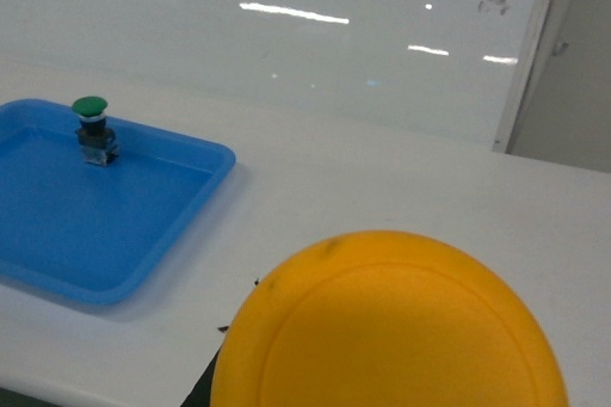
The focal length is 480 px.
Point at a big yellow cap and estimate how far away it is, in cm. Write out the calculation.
Position in the image: (388, 363)
Edges: (220, 353), (553, 353)
Size in pixels = 553 − 220 = 333 px
Real size ≈ 5.0 cm
Distance = focal length × real size / size in pixels = 480 × 5.0 / 333 = 7.2 cm
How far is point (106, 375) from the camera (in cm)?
36.8
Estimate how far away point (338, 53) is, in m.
0.694
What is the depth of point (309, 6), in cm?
68.0
